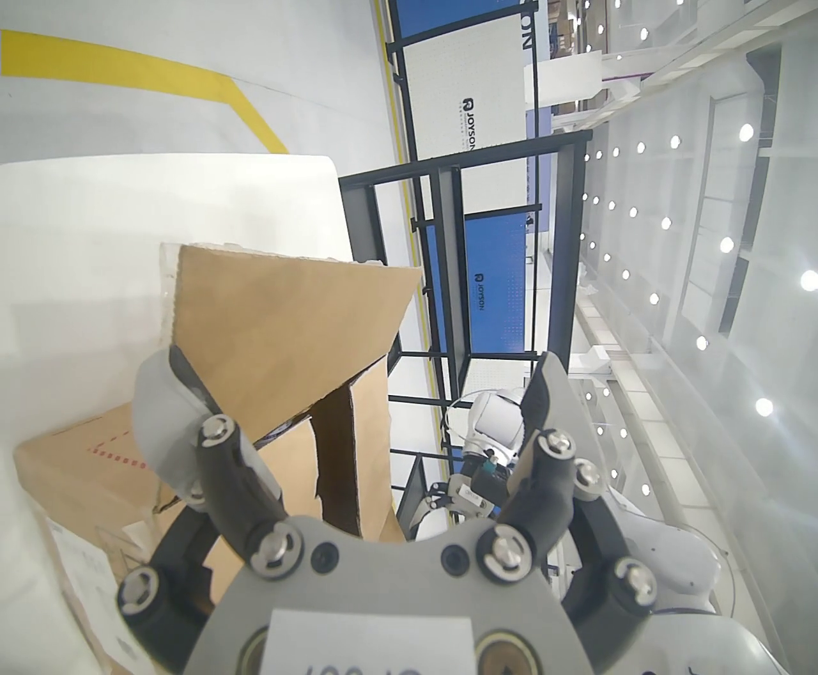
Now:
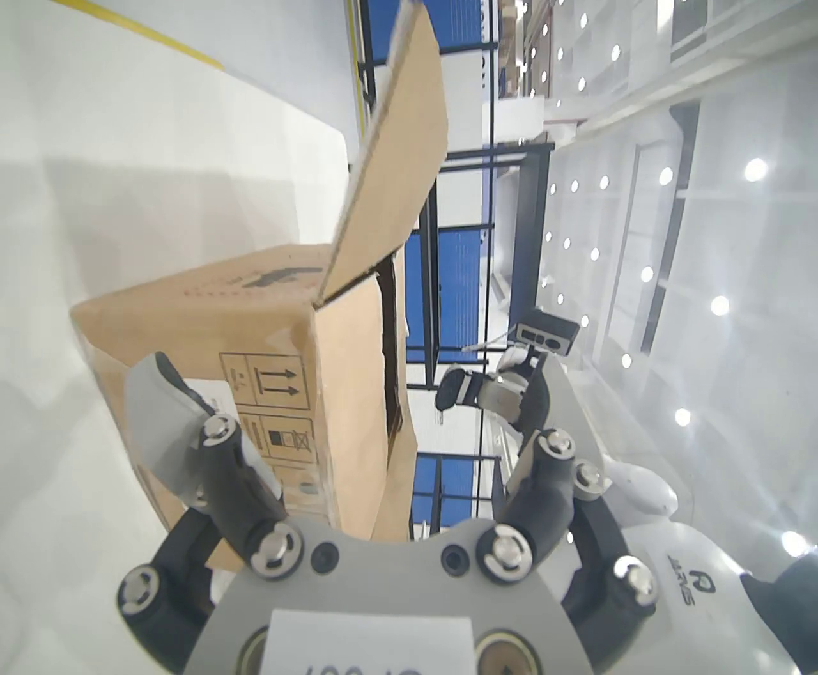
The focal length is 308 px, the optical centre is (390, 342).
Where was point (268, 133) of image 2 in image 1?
[215, 202]
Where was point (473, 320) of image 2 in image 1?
[520, 309]
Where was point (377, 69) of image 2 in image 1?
[405, 49]
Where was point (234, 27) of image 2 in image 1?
[242, 34]
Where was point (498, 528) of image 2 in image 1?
on the gripper
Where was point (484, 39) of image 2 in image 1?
[521, 2]
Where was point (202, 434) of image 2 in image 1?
on the gripper
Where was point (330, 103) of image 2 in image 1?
[354, 94]
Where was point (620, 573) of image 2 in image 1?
on the gripper
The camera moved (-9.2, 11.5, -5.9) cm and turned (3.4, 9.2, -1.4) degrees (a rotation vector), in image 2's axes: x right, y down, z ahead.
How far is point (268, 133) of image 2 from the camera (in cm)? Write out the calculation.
Match in image 1: (215, 202)
Lens distortion: small
Without the rotation = (215, 202) rotated by (-3.4, -9.2, 1.4) degrees = (152, 204)
Parallax in x = 152 − 268 = -116 px
Pixels from centre = 152 − 390 = -238 px
Depth = (focal length × move right − pixels from centre × move ahead) / parallax = (308 × (-9.2) − (-238) × (-5.9)) / (-116) = (-2833.6 − 1404.2) / (-116) = -4237.8 / (-116) = 36.5 cm
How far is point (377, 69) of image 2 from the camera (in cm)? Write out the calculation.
Match in image 1: (405, 49)
Lens distortion: too large to triangulate
Estimated depth ≈ 241.7 cm
